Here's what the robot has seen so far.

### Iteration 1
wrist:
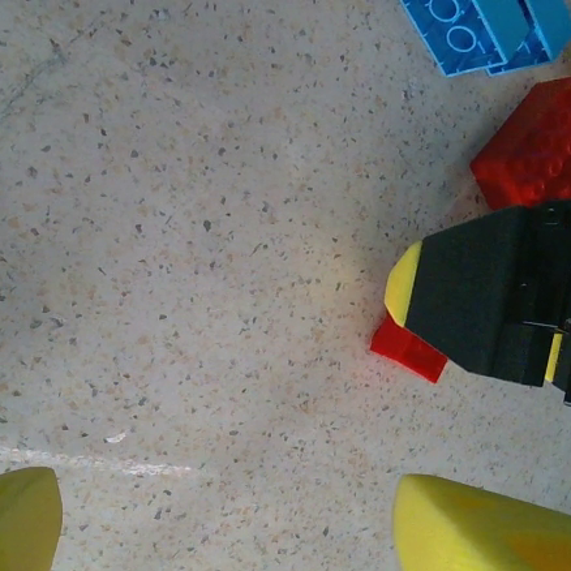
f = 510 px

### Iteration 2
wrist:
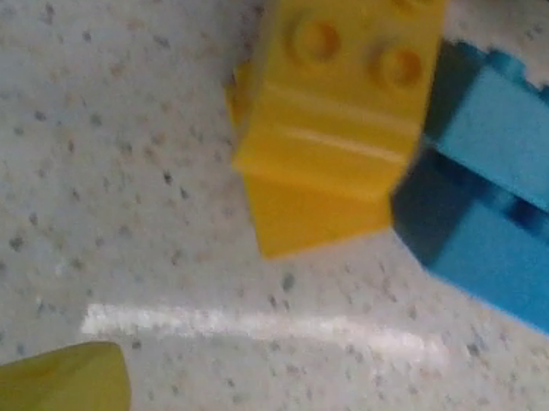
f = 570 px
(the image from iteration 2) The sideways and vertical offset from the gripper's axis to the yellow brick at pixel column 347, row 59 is 0 cm to the left and 4 cm up.
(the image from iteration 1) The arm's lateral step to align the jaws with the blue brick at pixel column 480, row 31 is 11 cm to the right.
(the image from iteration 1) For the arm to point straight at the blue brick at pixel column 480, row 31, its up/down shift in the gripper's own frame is 8 cm up.
